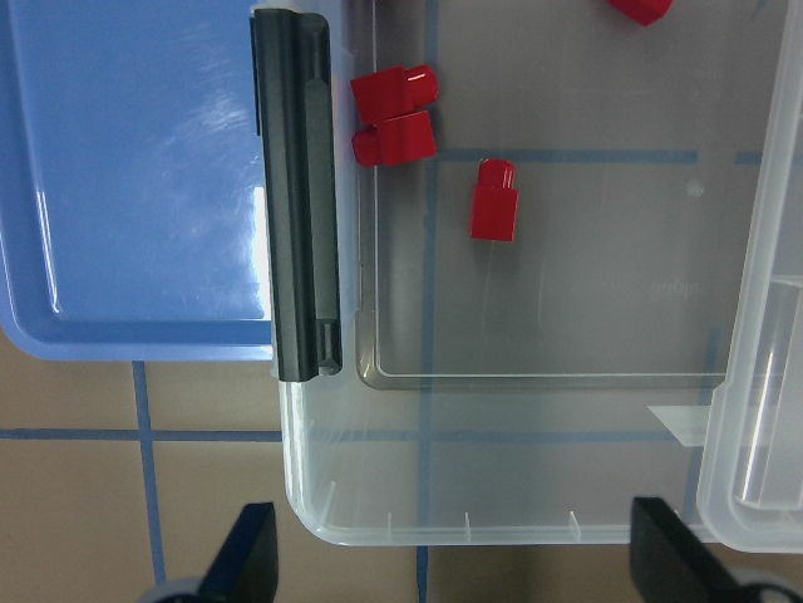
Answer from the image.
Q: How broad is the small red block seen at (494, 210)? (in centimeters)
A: 3.2 cm
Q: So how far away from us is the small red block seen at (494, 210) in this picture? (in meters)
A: Looks like 0.419 m.
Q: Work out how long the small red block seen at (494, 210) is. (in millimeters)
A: Roughly 57 mm at its longest.
